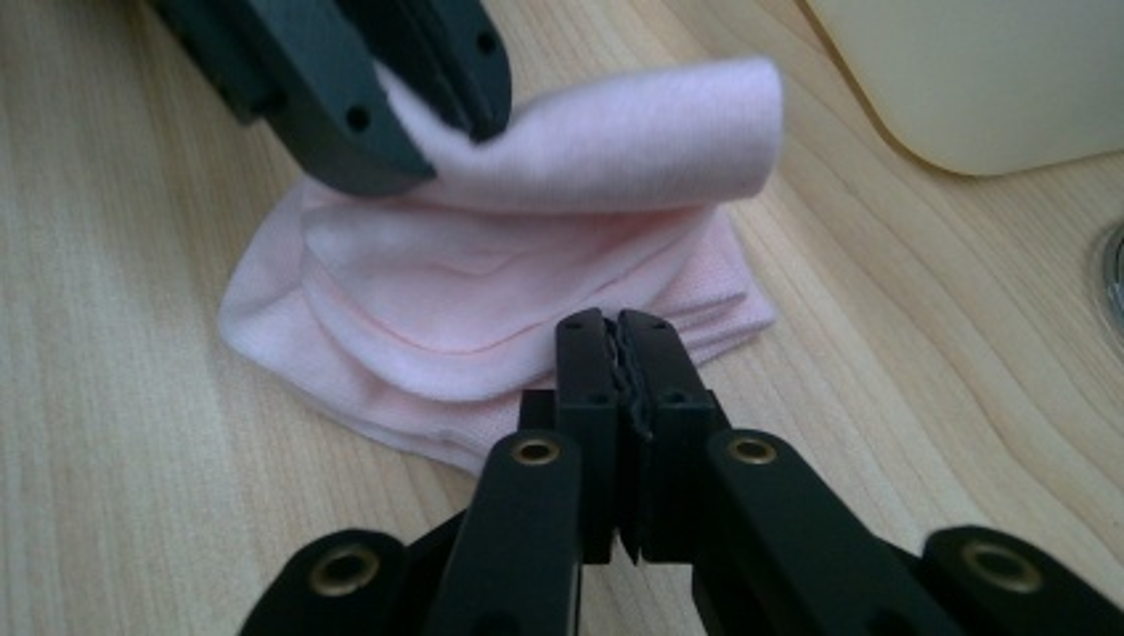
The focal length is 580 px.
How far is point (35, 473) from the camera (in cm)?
9.7
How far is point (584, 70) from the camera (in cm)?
15.2
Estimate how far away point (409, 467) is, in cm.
10.5
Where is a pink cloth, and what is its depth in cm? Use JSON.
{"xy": [398, 298], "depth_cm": 9.3}
